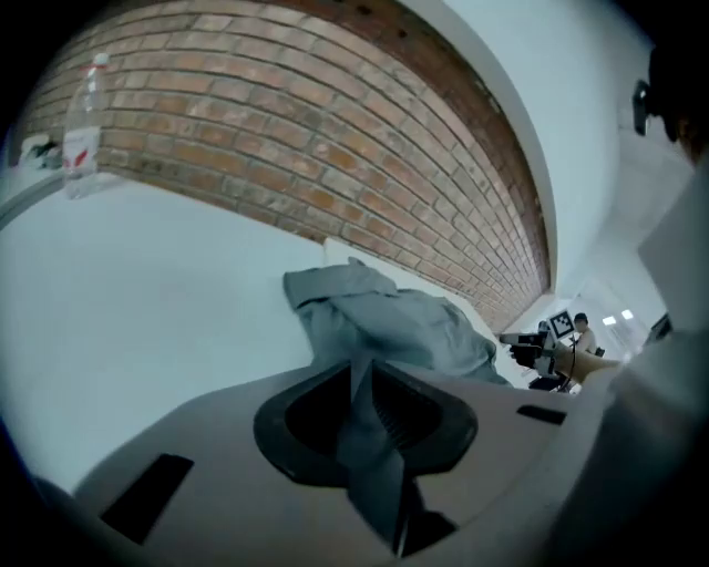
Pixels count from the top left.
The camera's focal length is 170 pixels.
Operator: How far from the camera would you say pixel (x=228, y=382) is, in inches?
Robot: 4.8 inches
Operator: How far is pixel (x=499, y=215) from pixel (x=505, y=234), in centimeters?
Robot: 16.3 centimeters
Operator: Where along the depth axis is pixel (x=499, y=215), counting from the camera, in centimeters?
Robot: 60.6 centimeters
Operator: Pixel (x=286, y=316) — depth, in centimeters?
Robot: 21.8 centimeters
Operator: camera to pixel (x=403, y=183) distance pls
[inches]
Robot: 17.9 inches
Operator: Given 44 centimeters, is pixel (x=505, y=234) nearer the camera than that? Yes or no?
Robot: no
